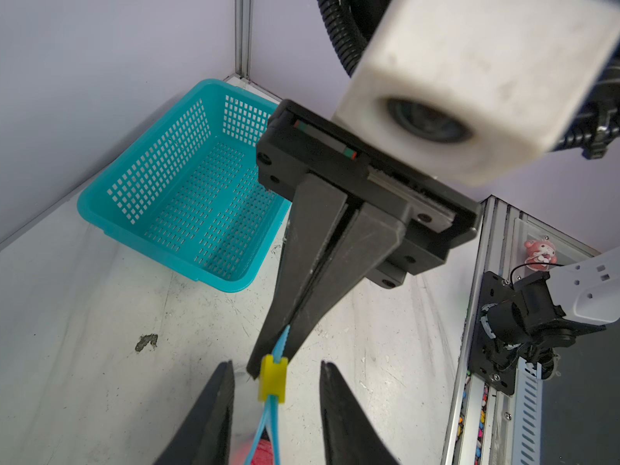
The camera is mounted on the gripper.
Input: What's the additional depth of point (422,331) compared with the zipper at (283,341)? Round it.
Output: 15 in
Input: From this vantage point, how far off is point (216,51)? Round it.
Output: 25 in
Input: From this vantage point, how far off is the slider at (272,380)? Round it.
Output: 4 in
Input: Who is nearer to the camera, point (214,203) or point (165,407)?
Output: Point (165,407)
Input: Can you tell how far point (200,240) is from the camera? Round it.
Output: 18 in
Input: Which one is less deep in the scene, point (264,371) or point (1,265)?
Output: Point (264,371)
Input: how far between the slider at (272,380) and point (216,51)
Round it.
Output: 29 in
